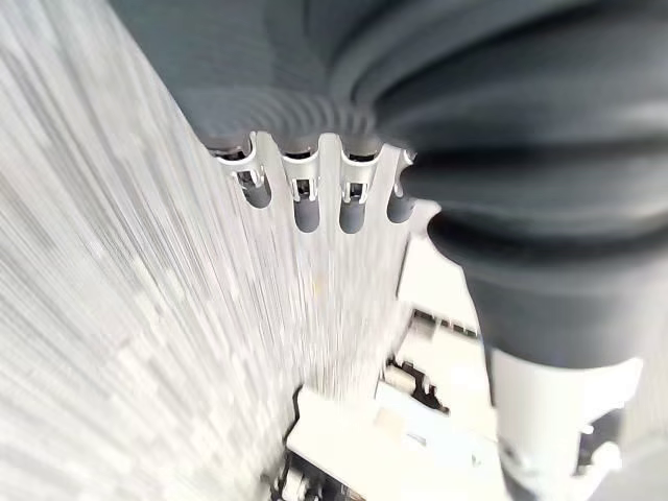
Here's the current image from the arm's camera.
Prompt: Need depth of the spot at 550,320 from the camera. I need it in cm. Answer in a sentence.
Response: The spot at 550,320 sits about 6.3 cm away.

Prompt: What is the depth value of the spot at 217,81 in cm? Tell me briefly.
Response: 7.7 cm.

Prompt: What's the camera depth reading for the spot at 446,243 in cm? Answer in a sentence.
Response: I'd estimate 7.5 cm.

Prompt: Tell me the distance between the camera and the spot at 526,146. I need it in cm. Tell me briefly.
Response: Somewhere near 5.1 cm.

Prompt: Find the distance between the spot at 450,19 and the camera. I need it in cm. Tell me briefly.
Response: Somewhere near 4.8 cm.

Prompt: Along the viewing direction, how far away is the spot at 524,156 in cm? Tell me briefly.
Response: About 5.2 cm from the camera.

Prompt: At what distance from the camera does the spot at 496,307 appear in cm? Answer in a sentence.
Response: The spot at 496,307 sits about 7.1 cm away.

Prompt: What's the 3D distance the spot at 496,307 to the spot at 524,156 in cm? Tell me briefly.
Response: Around 3.3 cm.

